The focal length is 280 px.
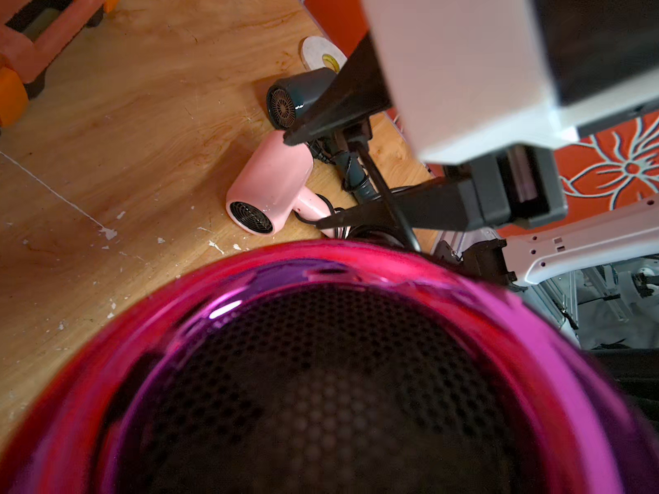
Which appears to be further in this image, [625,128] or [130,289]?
[625,128]

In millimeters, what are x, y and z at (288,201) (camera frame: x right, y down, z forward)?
(-48, -52, 328)

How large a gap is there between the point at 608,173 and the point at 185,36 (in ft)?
2.619

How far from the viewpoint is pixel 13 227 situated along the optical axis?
0.237m

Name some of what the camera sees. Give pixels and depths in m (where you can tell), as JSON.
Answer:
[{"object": "cord", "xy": [383, 194]}, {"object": "dark dryer", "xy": [300, 96], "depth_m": 0.385}]

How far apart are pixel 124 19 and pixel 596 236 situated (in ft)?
2.146

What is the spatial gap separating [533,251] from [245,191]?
40.4 cm

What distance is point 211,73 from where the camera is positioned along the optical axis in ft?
1.301

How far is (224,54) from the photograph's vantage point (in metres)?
0.421

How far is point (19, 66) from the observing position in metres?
0.226

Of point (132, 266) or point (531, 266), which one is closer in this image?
point (132, 266)

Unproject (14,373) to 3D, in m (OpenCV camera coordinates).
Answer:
(-0.243, 0.091, 0.215)

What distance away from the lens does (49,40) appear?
0.243 meters

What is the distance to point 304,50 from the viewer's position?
0.524m

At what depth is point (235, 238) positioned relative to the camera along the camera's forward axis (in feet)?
1.126

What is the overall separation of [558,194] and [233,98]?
417 millimetres

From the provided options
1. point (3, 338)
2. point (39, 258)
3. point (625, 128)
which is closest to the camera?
point (3, 338)

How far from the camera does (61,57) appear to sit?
29.4 centimetres
